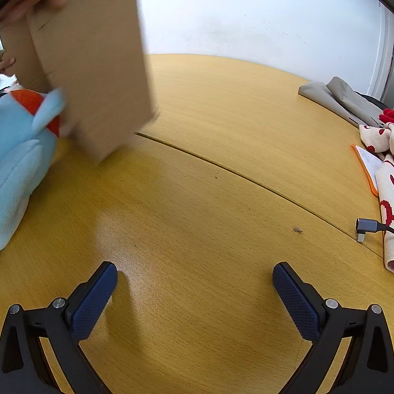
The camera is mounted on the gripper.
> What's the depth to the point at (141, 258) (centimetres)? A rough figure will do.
12 cm.
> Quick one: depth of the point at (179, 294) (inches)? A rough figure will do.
4 in.
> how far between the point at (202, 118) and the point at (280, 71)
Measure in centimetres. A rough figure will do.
63 cm.
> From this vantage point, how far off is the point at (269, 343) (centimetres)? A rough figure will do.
8 cm.
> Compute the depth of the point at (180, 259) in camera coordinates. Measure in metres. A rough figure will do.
0.12 m.
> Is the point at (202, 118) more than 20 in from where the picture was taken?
No.
